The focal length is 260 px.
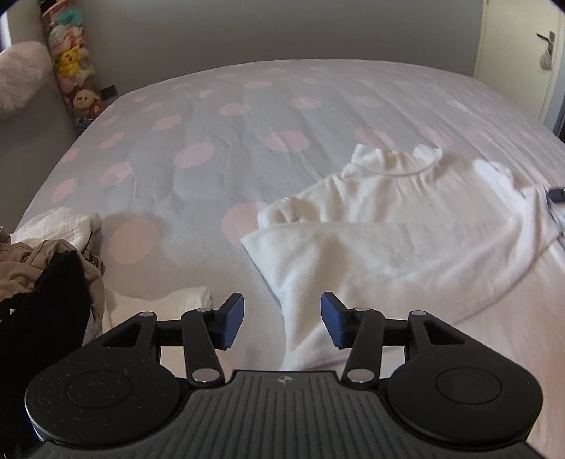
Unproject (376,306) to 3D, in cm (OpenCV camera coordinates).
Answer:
(8.0, 6.2, 21.8)

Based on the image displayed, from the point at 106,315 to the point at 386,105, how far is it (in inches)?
24.91

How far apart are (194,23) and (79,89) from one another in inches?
33.32

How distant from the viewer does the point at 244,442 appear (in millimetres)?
40

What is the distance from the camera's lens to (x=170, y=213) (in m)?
0.308

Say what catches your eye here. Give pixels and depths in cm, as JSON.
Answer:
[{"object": "collar", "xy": [399, 162], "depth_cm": 33.3}, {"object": "bed", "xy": [212, 117], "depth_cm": 48.3}]

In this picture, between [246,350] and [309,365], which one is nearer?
[309,365]

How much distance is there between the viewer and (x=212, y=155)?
0.384 meters

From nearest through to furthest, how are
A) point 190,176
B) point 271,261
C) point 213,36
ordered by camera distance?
point 271,261 < point 190,176 < point 213,36

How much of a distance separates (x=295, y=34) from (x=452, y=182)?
1571 millimetres

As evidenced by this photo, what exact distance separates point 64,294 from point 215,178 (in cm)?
24.3

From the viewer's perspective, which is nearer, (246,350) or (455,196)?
(246,350)

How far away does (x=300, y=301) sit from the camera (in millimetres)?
207

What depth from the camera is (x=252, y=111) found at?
0.487m

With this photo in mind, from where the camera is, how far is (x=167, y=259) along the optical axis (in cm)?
26.3

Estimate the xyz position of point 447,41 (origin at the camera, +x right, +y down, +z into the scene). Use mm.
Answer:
(1303, -1567, 1388)

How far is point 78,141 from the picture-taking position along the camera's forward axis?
1.756ft

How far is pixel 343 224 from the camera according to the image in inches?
11.16
